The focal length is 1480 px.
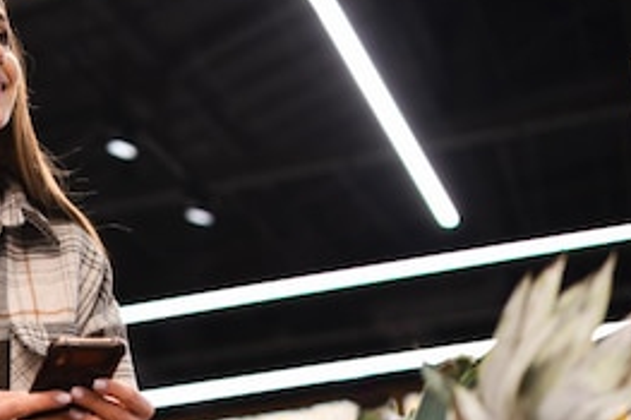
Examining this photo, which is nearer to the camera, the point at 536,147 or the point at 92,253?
the point at 92,253

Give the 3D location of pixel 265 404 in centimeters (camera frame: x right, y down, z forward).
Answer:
(-34, 132, 1002)

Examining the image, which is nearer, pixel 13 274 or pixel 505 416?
pixel 505 416

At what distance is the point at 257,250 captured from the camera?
14561 millimetres

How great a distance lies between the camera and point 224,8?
1081 cm

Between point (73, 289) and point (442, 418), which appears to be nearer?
point (442, 418)

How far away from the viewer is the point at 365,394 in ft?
31.7

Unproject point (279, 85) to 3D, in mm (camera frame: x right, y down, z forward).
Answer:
(-305, -1035, 12458)

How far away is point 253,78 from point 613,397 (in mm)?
11337

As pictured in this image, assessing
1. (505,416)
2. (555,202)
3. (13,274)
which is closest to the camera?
(505,416)

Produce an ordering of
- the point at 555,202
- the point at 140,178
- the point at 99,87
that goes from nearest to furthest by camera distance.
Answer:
the point at 99,87 < the point at 140,178 < the point at 555,202

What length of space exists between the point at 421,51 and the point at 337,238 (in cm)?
400

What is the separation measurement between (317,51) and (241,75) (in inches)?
25.4

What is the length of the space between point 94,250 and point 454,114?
10.2 meters

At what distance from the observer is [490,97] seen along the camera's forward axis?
12.6 m

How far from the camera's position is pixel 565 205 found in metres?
16.0

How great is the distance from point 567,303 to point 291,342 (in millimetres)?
16435

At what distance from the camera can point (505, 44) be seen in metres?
12.3

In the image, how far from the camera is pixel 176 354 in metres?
17.2

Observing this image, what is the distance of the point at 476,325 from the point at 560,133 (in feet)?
6.79

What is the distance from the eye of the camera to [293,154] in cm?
1205

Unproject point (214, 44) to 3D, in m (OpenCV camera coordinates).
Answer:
(-0.75, -1.23, 11.08)

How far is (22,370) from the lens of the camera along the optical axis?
1810 mm
